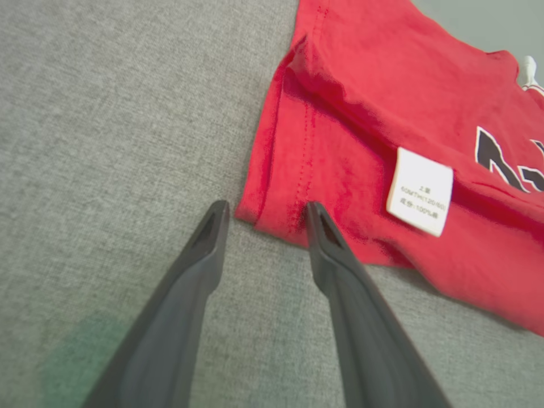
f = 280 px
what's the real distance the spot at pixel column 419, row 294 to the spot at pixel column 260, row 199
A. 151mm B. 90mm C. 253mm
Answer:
B
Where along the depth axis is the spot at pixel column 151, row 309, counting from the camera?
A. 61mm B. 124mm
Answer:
A
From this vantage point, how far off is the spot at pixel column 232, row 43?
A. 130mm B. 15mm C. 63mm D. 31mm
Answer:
A
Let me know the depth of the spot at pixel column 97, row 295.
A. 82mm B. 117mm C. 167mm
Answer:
A
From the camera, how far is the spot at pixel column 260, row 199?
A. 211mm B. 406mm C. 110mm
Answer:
C
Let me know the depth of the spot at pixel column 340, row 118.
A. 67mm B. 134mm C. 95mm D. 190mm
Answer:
B
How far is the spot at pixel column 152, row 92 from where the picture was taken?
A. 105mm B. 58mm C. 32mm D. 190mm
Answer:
A
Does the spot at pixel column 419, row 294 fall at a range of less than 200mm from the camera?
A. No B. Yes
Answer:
B
